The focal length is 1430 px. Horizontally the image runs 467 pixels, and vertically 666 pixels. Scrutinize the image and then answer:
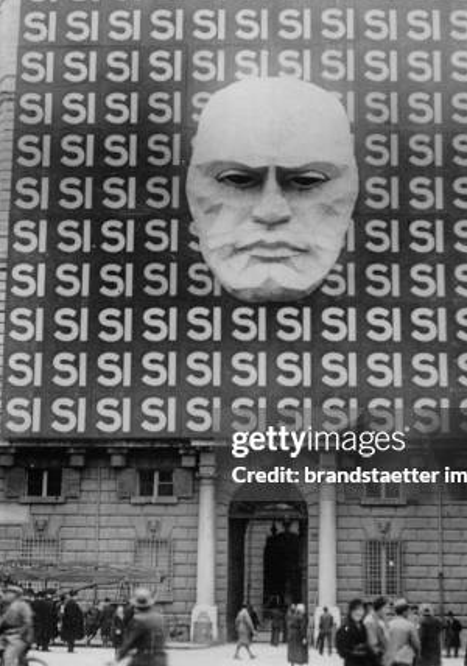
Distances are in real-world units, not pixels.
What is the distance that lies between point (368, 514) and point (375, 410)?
7.87 feet

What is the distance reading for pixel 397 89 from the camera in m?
29.4

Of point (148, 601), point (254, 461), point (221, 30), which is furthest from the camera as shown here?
point (221, 30)

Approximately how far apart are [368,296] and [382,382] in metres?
1.92

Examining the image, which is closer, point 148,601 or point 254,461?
point 148,601

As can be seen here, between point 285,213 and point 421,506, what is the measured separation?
6424 mm

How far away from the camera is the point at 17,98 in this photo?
30.0 m

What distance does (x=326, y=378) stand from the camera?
99.0 ft

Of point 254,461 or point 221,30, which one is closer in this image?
point 254,461

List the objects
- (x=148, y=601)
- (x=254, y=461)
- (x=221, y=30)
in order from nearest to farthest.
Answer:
1. (x=148, y=601)
2. (x=254, y=461)
3. (x=221, y=30)

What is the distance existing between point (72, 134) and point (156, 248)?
2.95 metres

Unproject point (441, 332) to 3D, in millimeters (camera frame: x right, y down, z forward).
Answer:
(4345, -15, 29815)

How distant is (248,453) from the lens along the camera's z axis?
2552cm

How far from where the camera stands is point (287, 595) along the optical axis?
30119mm

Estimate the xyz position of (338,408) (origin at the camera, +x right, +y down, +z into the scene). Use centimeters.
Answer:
(216, 155, 2944)

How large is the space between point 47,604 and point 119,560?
5.76ft

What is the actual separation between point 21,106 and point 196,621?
11159 millimetres

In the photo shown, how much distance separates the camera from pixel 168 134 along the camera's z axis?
29.2m

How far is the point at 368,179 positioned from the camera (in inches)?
1162

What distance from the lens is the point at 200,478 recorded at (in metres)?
29.3

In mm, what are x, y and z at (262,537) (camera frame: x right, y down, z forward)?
(634, 4493, 31528)

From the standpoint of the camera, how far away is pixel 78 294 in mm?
30333

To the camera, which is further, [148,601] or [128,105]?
[128,105]
